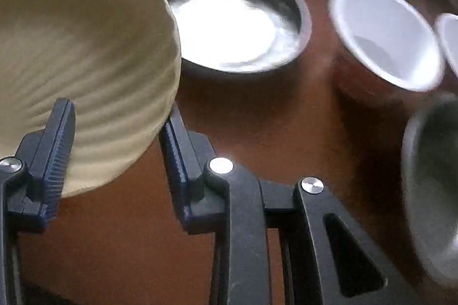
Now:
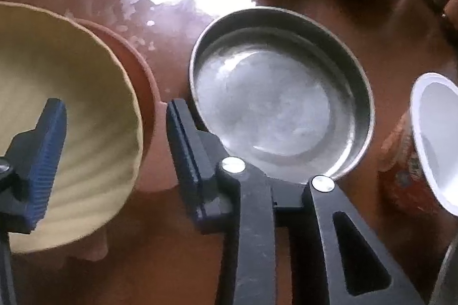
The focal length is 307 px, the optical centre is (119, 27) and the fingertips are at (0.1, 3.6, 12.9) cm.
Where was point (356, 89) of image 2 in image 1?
[293, 9]
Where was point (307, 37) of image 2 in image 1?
out of view
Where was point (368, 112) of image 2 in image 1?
[301, 22]
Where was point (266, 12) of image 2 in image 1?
out of view
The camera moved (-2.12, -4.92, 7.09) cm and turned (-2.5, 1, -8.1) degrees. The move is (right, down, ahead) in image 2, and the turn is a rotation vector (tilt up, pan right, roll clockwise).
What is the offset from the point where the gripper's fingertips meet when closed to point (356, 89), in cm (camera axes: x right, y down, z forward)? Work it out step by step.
Same point in image 1: (293, 9)
Lens distortion: too large to triangulate
Depth ≈ 17.0 cm
Right of the camera ≈ 17.2 cm
Down from the camera ≈ 4.5 cm
From the fingertips = (right, down, depth) - fingertips = (17.2, 4.5, 17.0) - (0.1, 3.6, 12.9) = (17.1, 0.9, 4.1) cm
Would closing now pinch that exact spot? no
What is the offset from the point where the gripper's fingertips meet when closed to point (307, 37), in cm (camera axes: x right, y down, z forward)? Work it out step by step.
Same point in image 1: out of view, so can't triangulate
Depth ≈ 20.8 cm
Right of the camera ≈ 14.8 cm
Down from the camera ≈ 0.8 cm
From the fingertips = (right, down, depth) - fingertips = (14.8, 0.8, 20.8) - (0.1, 3.6, 12.9) = (14.7, -2.8, 7.9) cm
Would closing now pinch that exact spot? no
